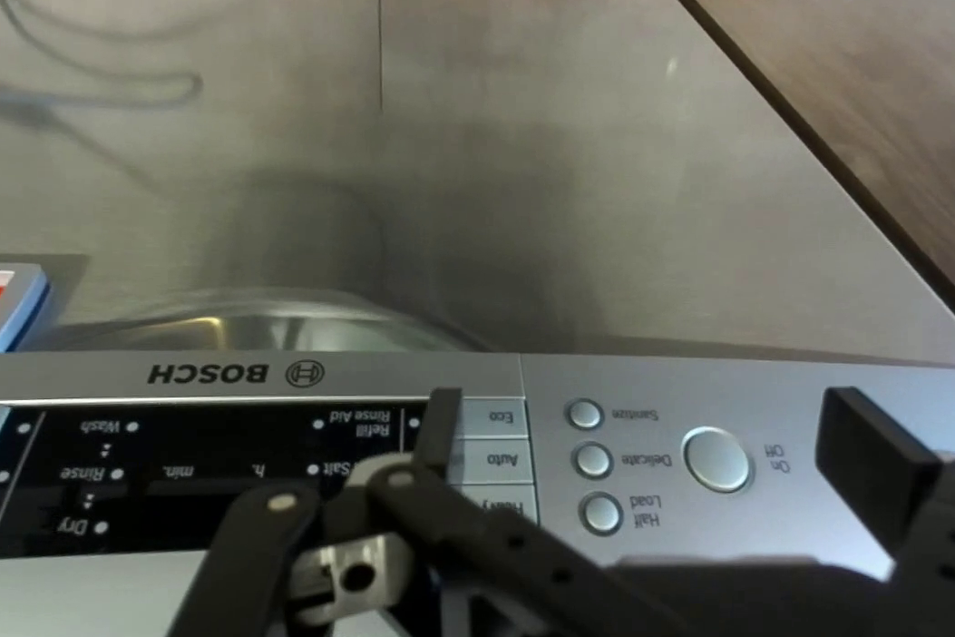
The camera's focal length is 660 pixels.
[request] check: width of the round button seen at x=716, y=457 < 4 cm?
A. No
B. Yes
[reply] B. Yes
